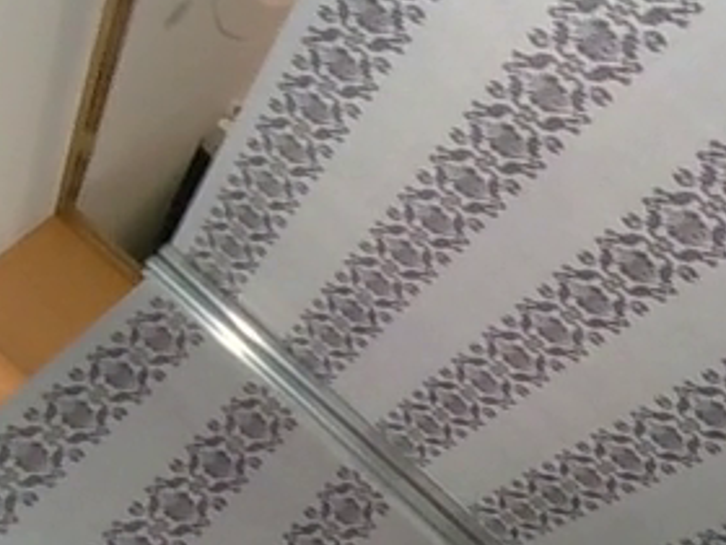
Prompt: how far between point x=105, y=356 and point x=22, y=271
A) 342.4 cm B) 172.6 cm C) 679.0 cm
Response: A

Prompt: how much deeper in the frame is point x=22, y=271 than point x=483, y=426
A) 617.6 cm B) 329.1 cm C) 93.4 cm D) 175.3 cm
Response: B

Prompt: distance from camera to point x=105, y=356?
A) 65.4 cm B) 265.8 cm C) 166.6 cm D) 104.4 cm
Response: D

